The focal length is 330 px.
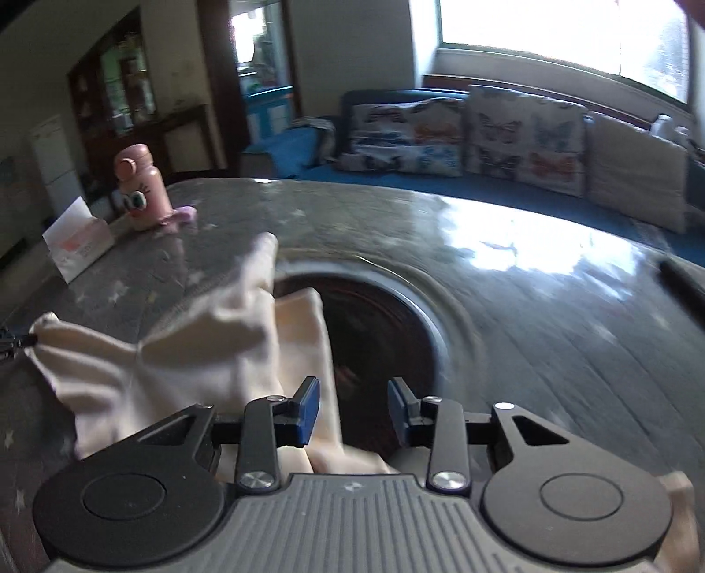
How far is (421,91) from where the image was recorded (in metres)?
1.44

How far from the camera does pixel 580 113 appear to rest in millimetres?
1034

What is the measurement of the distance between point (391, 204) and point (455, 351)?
274 millimetres

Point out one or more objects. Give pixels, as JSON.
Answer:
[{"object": "dark remote", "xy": [683, 282]}]

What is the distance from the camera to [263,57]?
9.691 ft

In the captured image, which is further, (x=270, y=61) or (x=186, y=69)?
(x=270, y=61)

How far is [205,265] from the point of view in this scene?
386mm

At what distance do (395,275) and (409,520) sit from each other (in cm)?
29.6

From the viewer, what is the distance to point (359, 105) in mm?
1528

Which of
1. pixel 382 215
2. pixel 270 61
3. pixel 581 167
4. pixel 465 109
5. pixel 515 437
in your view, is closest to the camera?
pixel 515 437

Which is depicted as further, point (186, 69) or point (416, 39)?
point (186, 69)

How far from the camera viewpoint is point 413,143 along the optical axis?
1.42 meters

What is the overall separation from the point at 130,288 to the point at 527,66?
8.034ft

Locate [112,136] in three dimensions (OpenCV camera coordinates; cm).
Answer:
(-324.5, -228.9, 305.2)

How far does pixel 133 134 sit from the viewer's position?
174.9 cm

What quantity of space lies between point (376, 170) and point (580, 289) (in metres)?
1.30

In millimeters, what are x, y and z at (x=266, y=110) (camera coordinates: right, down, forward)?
(-890, -2008, 2843)

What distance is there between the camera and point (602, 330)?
0.810 feet
